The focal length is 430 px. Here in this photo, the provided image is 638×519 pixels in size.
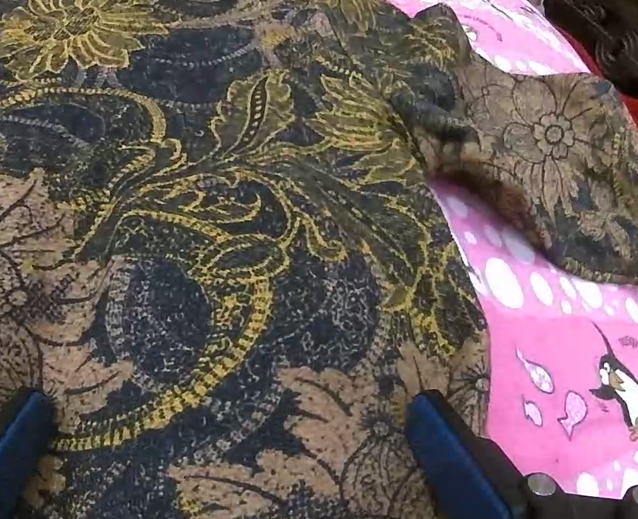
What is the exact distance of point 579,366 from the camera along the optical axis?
158 mm

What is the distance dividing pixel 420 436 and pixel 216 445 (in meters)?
0.050

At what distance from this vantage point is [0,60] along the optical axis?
0.461ft

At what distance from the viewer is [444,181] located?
0.194m

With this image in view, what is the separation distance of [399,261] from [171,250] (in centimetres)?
7.0

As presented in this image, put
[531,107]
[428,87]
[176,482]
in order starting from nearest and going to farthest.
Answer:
1. [176,482]
2. [428,87]
3. [531,107]

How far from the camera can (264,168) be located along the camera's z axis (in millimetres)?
145

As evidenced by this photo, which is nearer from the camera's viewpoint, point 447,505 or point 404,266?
point 447,505

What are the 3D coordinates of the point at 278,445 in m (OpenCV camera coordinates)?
(-0.008, 0.042, 0.091)

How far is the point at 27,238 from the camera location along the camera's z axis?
106 mm

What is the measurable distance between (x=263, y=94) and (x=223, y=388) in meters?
0.127

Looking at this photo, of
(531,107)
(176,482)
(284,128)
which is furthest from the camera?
(531,107)

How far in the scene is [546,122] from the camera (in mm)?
238

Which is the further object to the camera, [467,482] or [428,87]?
[428,87]

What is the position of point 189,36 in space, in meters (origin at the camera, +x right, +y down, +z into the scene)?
(-0.058, -0.109, 0.179)

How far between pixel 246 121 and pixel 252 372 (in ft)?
0.337

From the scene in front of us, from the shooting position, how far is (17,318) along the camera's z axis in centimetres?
9.2

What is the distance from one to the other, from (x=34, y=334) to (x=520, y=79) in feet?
1.004

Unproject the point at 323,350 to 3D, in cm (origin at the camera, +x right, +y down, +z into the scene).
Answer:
(0.2, 2.3, 10.9)

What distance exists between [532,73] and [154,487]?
0.332m

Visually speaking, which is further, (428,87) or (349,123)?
(428,87)

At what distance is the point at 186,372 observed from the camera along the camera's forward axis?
0.315 feet

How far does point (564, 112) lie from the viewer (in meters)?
0.234
